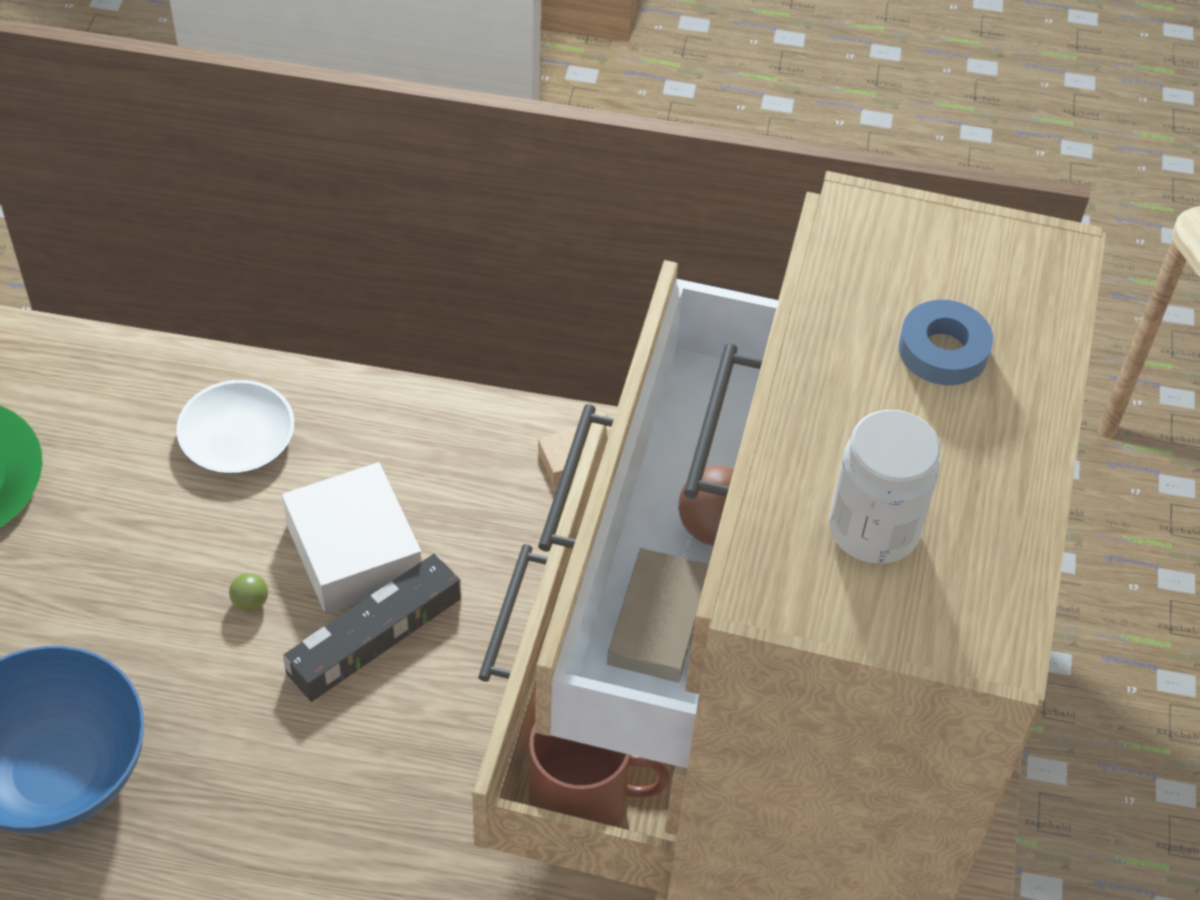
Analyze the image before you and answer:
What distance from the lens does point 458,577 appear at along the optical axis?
1997 mm

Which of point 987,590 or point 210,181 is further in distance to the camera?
point 210,181

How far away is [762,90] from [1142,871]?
1532mm

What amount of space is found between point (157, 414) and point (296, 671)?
392mm

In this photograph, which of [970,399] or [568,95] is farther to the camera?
[568,95]

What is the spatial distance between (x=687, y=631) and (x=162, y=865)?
0.60 meters

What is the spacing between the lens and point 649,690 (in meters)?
1.55

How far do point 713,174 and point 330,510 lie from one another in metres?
0.60

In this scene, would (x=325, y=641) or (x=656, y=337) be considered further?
(x=325, y=641)

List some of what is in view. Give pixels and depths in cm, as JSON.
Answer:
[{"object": "bowl", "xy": [235, 426], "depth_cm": 214.4}, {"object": "box", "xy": [658, 615], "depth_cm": 157.2}]

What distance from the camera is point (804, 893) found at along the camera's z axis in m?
1.60

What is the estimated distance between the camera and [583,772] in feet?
5.79

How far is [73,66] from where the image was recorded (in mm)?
2294

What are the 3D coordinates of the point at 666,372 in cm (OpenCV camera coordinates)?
(5.9, -6.8, 172.5)

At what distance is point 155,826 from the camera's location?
1.86m

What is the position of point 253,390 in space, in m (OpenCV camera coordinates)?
(-0.381, -0.065, 2.157)

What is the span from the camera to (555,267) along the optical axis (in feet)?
7.95

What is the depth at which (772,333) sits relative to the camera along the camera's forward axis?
149.6 cm
